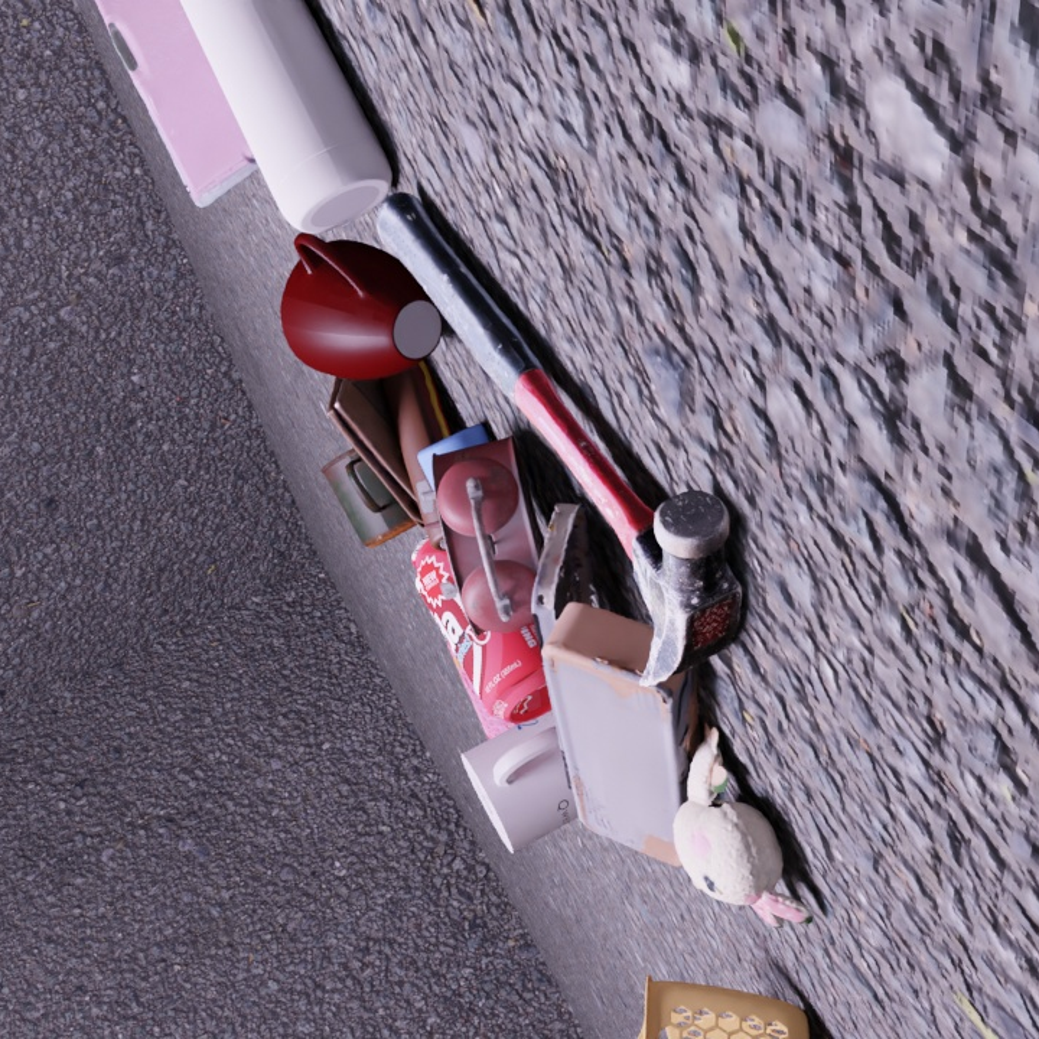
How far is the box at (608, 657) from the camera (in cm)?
75.2
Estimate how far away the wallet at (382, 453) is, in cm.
95.7
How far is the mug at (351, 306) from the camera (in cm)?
81.4
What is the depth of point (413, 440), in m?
0.903
